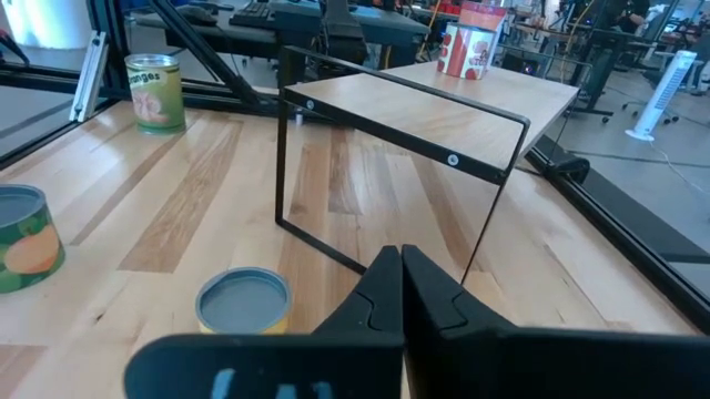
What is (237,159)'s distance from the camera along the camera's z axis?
50.2 centimetres

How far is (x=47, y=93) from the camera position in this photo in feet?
1.997

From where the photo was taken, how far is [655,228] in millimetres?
2182

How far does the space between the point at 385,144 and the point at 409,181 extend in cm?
12.6

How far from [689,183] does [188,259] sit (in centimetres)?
381.0

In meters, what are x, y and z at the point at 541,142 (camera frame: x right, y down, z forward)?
(0.341, -0.113, 0.667)

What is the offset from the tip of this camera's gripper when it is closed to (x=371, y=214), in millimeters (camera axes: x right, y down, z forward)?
(5, -5, 321)

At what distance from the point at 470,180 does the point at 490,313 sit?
0.501 metres

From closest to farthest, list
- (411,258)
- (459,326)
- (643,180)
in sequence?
(459,326) < (411,258) < (643,180)

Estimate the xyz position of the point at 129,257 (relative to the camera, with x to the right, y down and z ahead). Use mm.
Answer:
(-203, 48, 317)

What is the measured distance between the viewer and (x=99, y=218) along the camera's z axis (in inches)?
13.98

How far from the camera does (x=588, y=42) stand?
11.624 ft

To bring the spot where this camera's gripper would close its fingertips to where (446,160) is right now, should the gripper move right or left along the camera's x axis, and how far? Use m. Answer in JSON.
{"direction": "right", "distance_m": 0.051}

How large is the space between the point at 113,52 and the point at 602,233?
2.567 ft

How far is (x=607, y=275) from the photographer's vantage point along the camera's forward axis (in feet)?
1.281

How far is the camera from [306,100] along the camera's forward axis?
0.991 ft

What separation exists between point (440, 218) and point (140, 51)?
0.678m

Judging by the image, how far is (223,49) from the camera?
3.248 feet

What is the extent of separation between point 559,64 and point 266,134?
4.038m

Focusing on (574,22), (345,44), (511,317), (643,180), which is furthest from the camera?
(574,22)

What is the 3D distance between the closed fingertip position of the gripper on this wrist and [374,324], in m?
0.049

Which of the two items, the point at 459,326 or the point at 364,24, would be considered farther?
the point at 364,24

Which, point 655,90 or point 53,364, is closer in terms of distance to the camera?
point 53,364

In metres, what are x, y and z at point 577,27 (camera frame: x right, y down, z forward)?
(2.165, -1.741, 3.527)

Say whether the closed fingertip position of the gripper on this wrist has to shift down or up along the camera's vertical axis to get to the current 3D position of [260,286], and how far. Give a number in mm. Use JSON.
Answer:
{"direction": "down", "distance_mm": 46}

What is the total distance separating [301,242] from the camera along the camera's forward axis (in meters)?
0.370

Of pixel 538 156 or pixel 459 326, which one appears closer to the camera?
pixel 459 326
